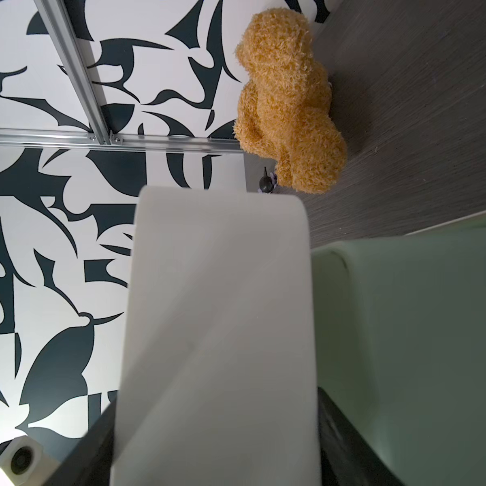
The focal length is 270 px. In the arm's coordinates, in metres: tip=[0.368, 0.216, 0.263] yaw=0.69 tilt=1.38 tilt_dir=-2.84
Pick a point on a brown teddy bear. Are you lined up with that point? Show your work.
Brown teddy bear: pixel (284, 127)
Where the gripper would land if lowered vertically: (357, 383)
Offset right in the picture ~ -0.300 m
Offset up in the picture ~ 0.189 m
Picture right, in the arm's axes = (cos(yaw), sin(yaw)) = (cos(0.69), sin(0.69)) = (0.771, 0.637)
Picture up, in the arm's axes = (-sin(yaw), cos(yaw)) = (-0.637, 0.771)
Move = offset right * picture right + offset up * picture up = -0.300 * (0.771, 0.637) + 0.189 * (-0.637, 0.771) = (-0.352, -0.045) m
Goal = tip + move = (0.368, 0.216) + (-0.352, -0.045) = (0.016, 0.171) m
Length of the move = sqrt((-0.352)**2 + (-0.045)**2) = 0.355 m
Lined up (within 0.02 m)? 0.355 >= 0.02, so no
